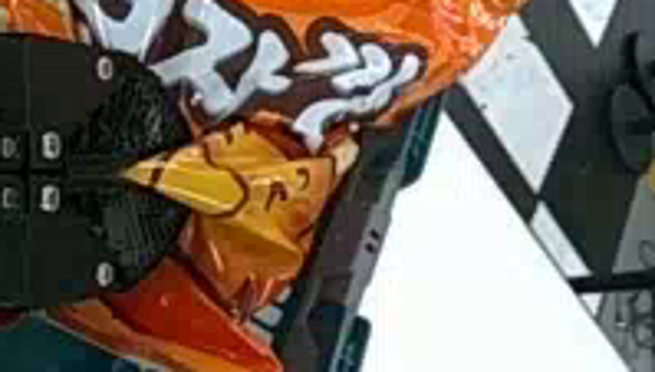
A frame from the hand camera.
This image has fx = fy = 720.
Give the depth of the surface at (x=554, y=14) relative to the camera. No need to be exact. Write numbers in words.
Two hundred twenty centimetres.
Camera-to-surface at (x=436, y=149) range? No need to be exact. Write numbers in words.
Fifty-one centimetres.
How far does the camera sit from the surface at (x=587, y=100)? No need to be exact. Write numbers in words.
Two hundred twenty-seven centimetres.
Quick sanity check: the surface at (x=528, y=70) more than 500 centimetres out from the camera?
No.
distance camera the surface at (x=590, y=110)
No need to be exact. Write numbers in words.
Two hundred twenty-eight centimetres.
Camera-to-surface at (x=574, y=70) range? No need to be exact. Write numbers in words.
Two hundred twenty-four centimetres.
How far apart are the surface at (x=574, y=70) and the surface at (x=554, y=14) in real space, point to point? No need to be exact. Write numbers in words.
Nineteen centimetres.
